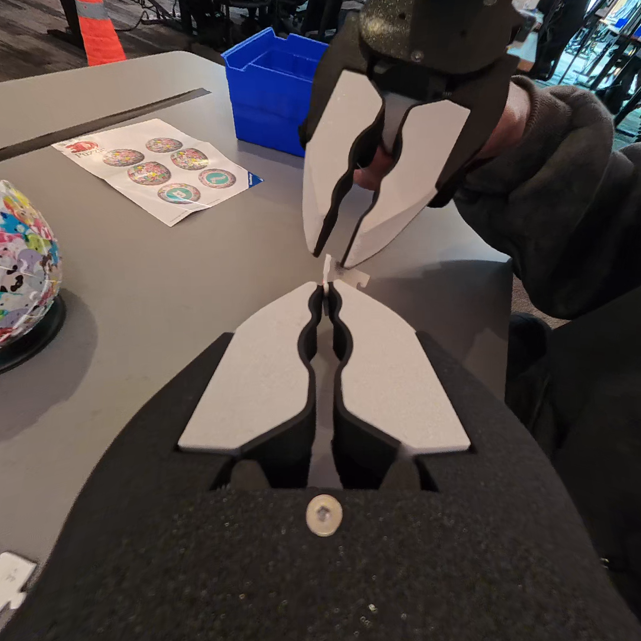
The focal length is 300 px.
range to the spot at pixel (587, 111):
20 cm
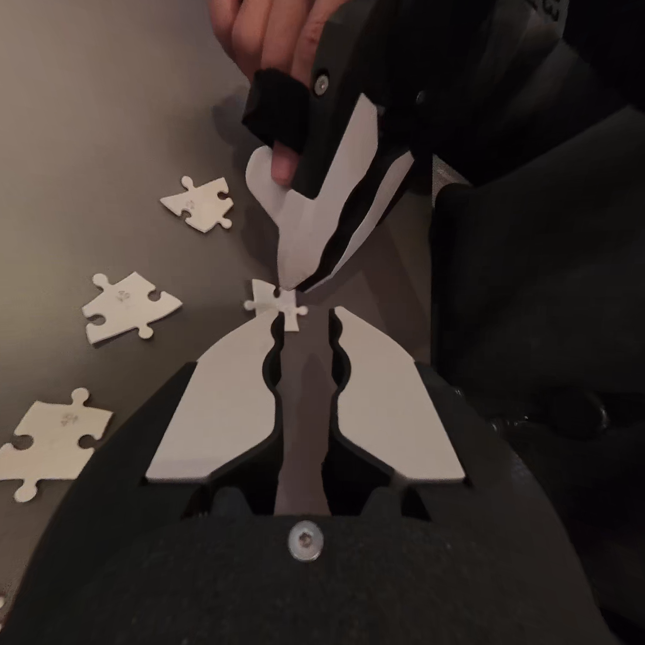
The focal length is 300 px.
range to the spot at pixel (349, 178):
13 cm
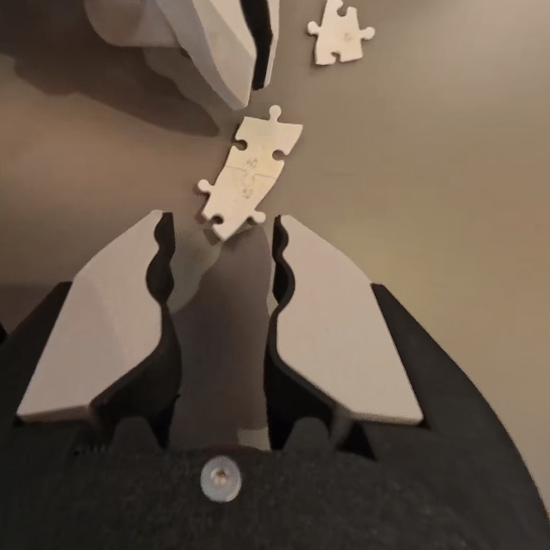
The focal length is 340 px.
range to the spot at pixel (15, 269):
13 cm
